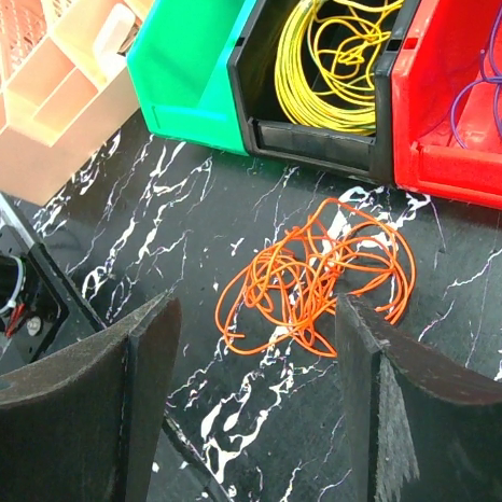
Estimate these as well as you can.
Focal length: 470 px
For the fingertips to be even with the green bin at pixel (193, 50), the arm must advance 31.6 cm.
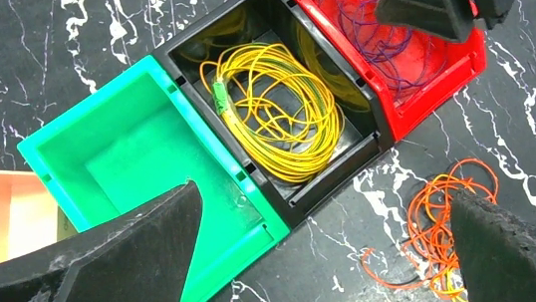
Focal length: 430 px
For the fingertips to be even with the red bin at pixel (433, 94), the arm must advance 20.3 cm.
